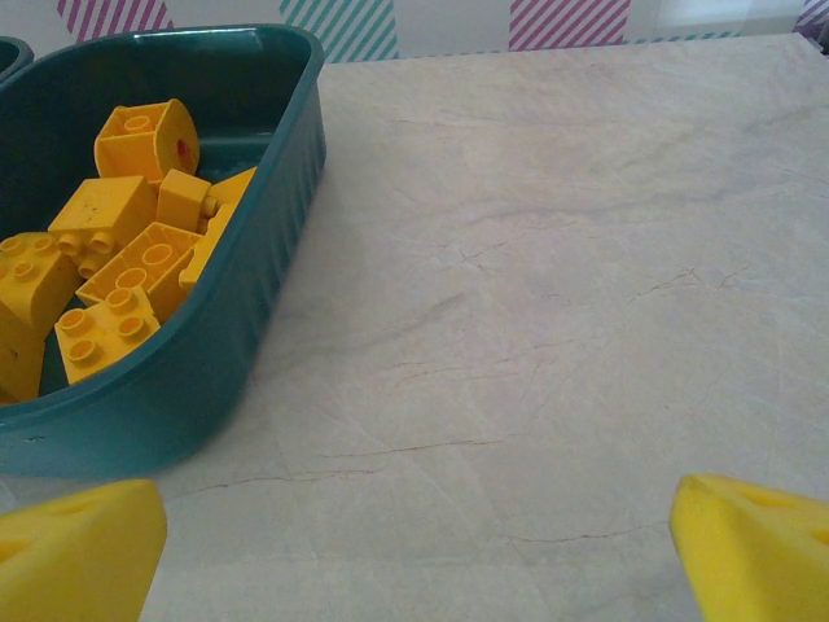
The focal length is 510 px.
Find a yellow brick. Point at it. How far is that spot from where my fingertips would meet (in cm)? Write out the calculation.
Where the fingertips would meet: pixel (416, 504), depth ≈ 9.3 cm
Yellow brick: pixel (108, 213), depth ≈ 22.8 cm
Forward = object depth − fingertip depth = 22.8 − 9.3 = 13.5 cm
Right of the fingertips ≈ -13.7 cm
Down from the fingertips ≈ -8.0 cm
Distance = √(forward² + right² + down²) = √(13.5² + (-13.7)² + (-8.0)²) = 20.8 cm
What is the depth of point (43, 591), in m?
0.065
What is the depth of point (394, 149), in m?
0.304
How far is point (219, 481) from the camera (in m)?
0.178
